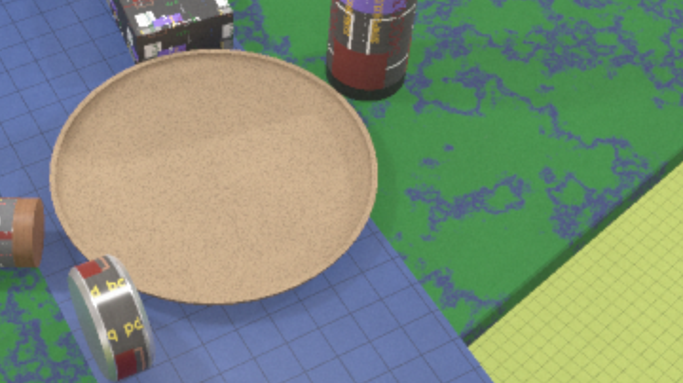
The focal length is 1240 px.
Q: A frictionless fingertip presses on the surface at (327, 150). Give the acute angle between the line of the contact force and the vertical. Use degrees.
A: 0 deg.
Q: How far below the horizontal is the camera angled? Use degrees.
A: 51 deg.
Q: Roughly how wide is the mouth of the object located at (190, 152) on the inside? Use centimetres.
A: 25 cm.
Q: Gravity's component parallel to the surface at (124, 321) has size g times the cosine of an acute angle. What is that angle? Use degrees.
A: 51 deg.
